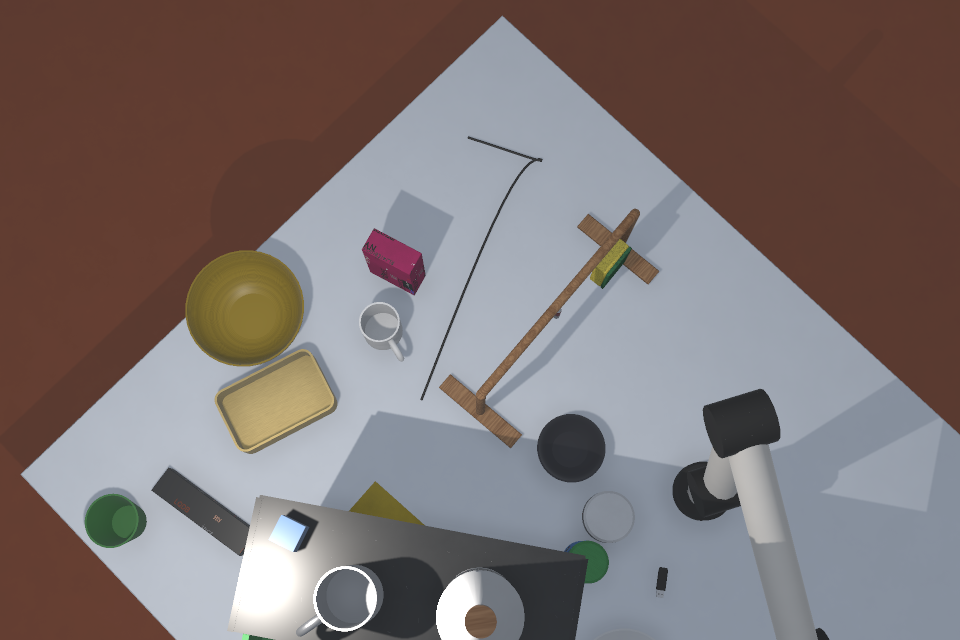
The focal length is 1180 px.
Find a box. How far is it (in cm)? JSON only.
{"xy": [203, 510], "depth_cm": 193.7}
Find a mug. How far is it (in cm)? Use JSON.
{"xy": [345, 599], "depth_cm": 139.5}
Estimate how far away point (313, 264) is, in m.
2.054
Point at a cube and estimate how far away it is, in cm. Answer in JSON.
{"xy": [288, 533], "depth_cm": 138.1}
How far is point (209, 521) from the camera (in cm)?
193.3
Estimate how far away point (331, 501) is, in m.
1.977
